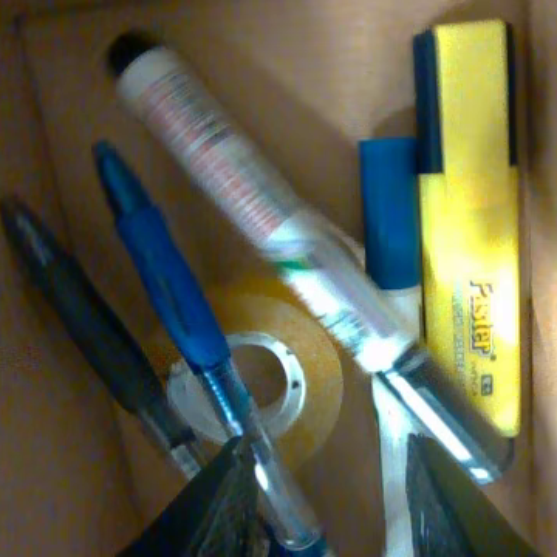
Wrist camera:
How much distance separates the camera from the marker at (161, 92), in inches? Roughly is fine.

The marker at (161, 92) has a depth from the camera of 5 inches.

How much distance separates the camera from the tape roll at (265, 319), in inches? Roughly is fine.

The tape roll at (265, 319) has a depth from the camera of 5 inches.

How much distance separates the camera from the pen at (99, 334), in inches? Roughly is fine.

The pen at (99, 334) has a depth from the camera of 5 inches.

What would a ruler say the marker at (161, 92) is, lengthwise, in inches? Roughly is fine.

End to end, the marker at (161, 92) spans about 6 inches.

